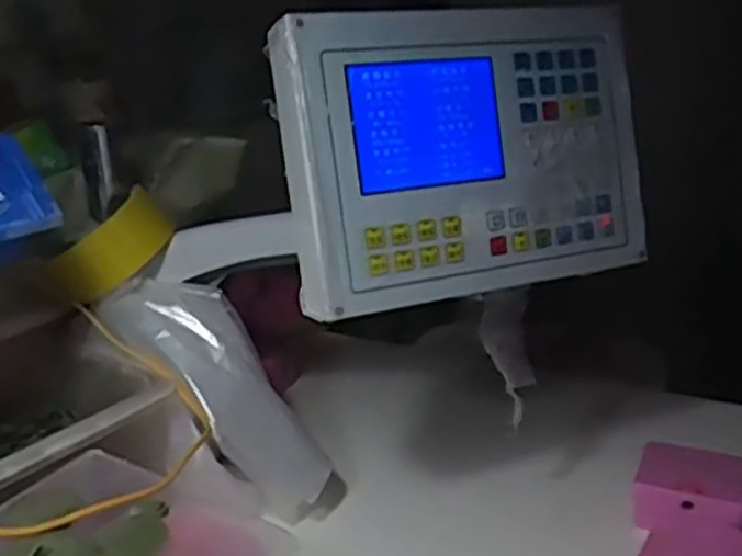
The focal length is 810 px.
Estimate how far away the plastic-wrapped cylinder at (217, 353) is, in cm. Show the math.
Opposite edges: (94, 230), (327, 511)
True size ≈ 28.4 cm
Size in the image = √((327 − 94)² + (511 − 230)²) = 365 px
Distance from the camera = focal length × true size ÷ size in the image = 810 × 28.4 ÷ 365 = 63.0 cm
